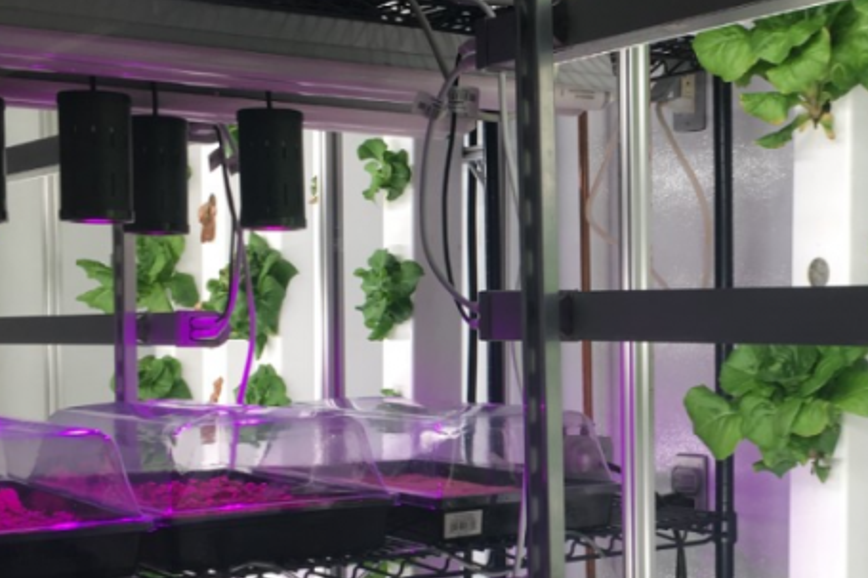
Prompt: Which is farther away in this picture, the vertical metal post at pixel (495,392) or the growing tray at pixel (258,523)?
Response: the vertical metal post

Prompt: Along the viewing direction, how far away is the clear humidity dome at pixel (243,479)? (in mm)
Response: 2410mm

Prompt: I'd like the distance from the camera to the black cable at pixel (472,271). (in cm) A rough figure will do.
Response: 309cm

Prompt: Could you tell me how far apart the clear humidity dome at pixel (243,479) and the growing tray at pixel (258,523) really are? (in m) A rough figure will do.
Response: 0.16m

